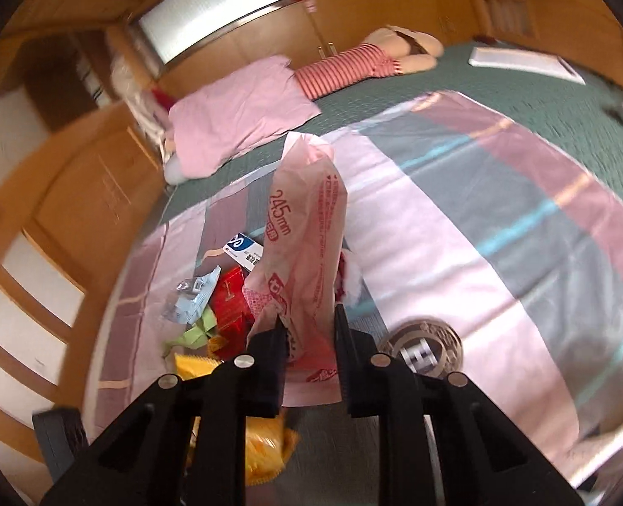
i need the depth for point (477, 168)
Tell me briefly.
Measured from the camera, point (477, 168) is 31.0 cm away.
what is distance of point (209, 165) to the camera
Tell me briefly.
The camera sees point (209, 165) at a depth of 73.3 cm.
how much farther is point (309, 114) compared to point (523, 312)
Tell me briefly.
Along the optical axis, point (309, 114) is offset behind point (523, 312) by 52.6 cm.
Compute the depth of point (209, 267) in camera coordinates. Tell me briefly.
The camera sees point (209, 267) at a depth of 42.3 cm.
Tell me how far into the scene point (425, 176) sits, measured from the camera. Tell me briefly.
Measured from the camera, point (425, 176) is 34.7 cm away.
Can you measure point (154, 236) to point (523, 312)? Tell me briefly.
A string stretched from point (154, 236) to point (523, 312) would measure 79.7 cm.
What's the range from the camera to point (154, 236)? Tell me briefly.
Seen from the camera, point (154, 236) lies at a depth of 62.7 cm.
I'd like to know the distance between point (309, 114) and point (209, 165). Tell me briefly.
As the crow flies, point (309, 114) to point (209, 165) is 35.1 cm.
